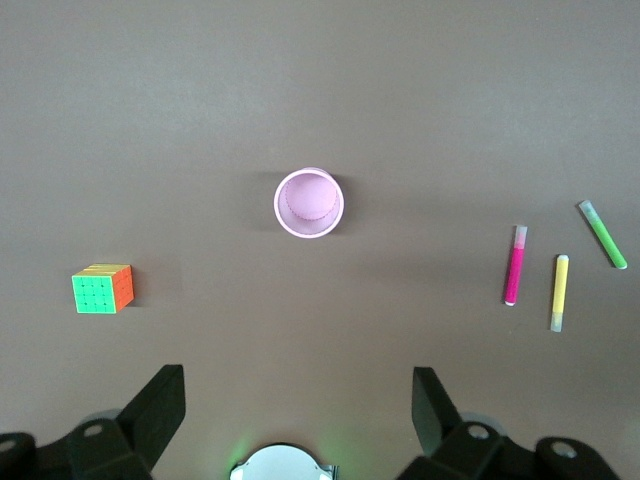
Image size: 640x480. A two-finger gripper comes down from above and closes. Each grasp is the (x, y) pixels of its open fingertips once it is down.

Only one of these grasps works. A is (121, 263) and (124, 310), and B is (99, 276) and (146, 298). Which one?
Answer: A

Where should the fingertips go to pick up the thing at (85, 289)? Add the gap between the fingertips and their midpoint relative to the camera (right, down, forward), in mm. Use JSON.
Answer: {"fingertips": [[95, 260], [127, 310]], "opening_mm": 90, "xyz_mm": [-326, 65, 596]}

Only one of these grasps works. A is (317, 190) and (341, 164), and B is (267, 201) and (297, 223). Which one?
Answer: A

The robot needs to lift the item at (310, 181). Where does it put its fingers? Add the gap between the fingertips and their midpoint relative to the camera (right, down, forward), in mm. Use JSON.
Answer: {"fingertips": [[307, 201], [349, 208]], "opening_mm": 58, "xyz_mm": [8, -53, 528]}

